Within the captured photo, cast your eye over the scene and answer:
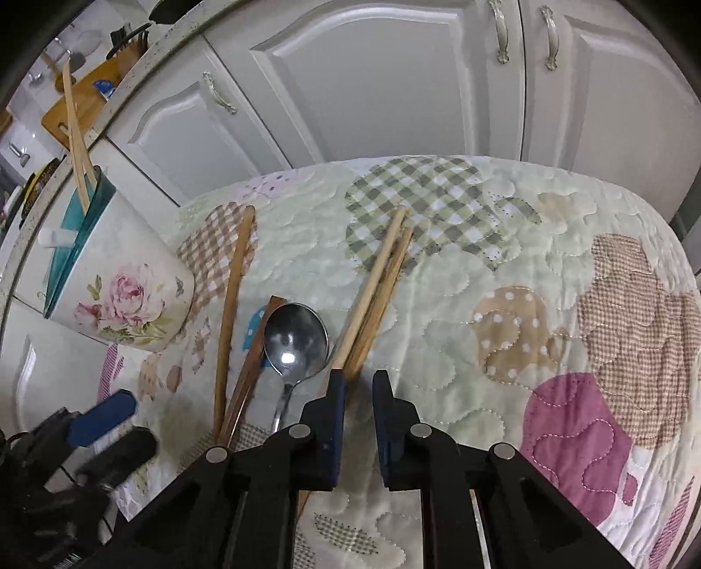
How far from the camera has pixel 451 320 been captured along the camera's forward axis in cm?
12.8

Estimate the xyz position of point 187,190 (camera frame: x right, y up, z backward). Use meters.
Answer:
(-0.469, 0.339, -0.602)

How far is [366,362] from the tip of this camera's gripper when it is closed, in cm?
1.3

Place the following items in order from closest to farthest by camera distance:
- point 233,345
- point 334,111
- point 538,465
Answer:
point 538,465
point 233,345
point 334,111

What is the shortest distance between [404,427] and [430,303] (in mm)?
71

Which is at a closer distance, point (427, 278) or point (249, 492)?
point (249, 492)

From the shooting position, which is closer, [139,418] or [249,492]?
[249,492]

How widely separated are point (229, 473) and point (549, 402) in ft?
0.432

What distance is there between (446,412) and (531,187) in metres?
0.152

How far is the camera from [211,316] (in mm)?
184

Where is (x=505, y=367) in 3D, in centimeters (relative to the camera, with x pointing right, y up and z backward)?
(7.1, -2.7, -11.0)

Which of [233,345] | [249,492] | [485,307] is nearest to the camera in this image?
[249,492]

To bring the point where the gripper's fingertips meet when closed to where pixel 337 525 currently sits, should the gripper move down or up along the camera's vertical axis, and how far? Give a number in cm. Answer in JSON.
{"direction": "down", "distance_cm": 7.1}

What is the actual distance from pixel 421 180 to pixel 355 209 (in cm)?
5.1

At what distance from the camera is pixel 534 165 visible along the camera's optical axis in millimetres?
144

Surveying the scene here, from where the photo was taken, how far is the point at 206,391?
0.159 meters

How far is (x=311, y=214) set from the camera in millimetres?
189

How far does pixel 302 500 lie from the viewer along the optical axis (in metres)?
0.111

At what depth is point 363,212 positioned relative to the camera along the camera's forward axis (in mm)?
173

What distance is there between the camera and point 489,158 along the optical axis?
15.8 centimetres

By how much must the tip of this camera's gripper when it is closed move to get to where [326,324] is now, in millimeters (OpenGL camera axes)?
(-16, 29, -21)

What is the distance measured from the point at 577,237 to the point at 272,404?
0.677 ft

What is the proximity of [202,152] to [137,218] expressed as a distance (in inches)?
18.09

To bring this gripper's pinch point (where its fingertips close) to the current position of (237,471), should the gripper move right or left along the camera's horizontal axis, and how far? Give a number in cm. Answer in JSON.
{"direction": "left", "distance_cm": 3.5}

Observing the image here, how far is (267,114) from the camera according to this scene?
369 mm

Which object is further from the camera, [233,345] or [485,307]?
[233,345]

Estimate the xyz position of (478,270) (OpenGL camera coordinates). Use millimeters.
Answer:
(67, 22, -132)
